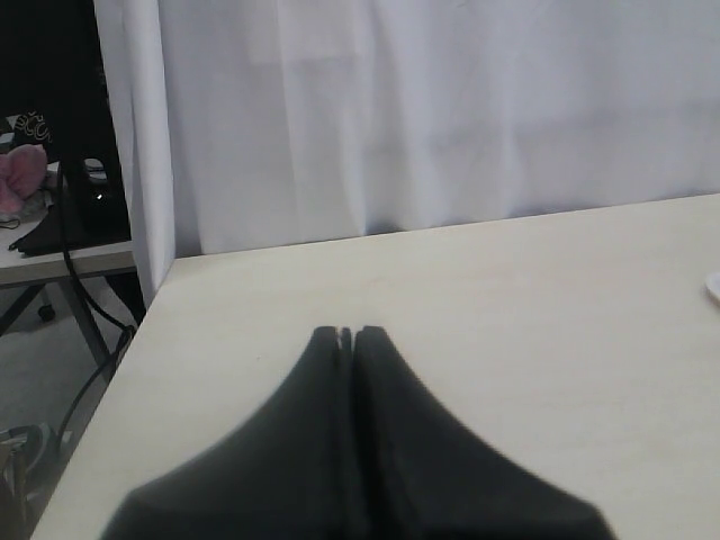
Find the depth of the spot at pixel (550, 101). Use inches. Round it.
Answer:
The camera is 26 inches from the spot at pixel (550, 101).
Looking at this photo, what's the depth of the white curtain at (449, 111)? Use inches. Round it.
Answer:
It's roughly 26 inches from the lens.
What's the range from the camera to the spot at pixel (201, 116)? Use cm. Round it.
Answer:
Close to 63 centimetres.
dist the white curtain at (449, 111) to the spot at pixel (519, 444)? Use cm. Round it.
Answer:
Around 40 centimetres, point to point.
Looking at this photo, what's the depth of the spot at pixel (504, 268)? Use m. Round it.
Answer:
Its depth is about 0.62 metres.
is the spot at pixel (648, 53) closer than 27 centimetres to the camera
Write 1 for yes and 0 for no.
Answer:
0
